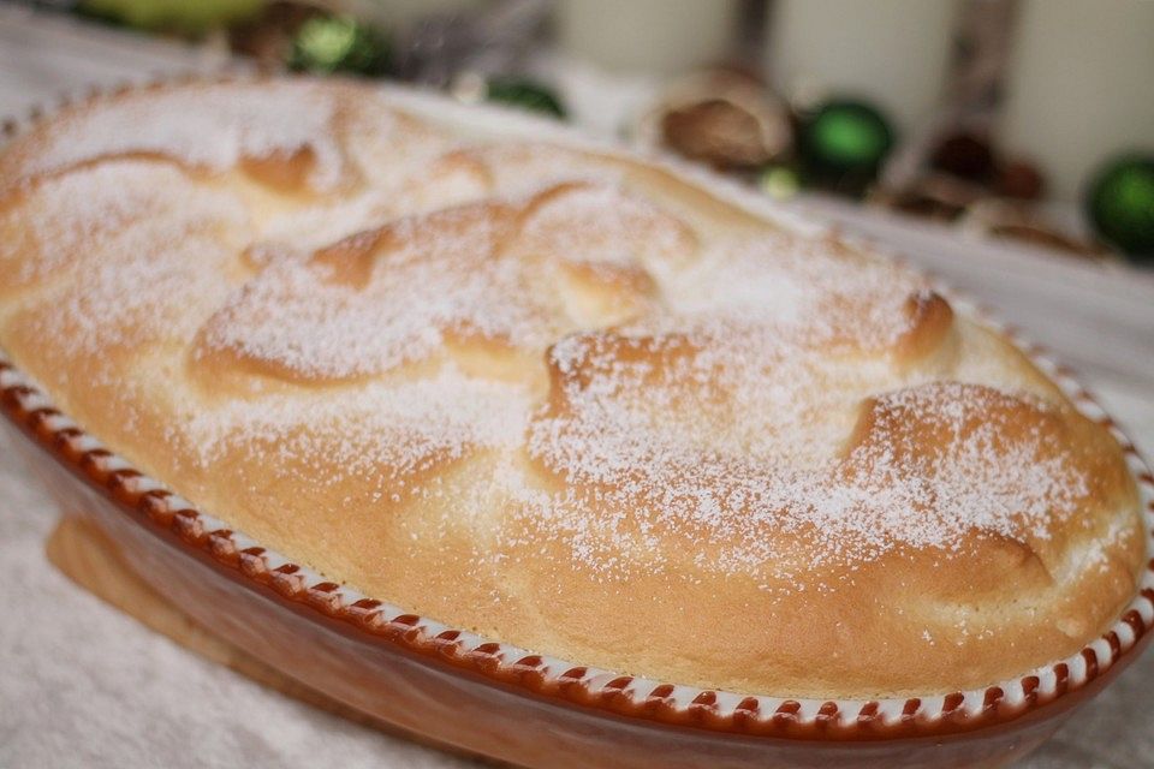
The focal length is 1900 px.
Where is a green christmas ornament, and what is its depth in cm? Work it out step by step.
Pixel: (339, 47)
Endpoints: (292, 43), (391, 51)
Apparent size = sqrt((391 - 292)^2 + (51 - 43)^2) = 99 px
True size ≈ 3.6 cm
Distance = focal length * true size / apparent size = 1900 * 3.6 / 99 = 69.1 cm
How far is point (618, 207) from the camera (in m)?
0.53
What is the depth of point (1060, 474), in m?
0.47
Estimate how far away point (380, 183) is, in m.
0.55
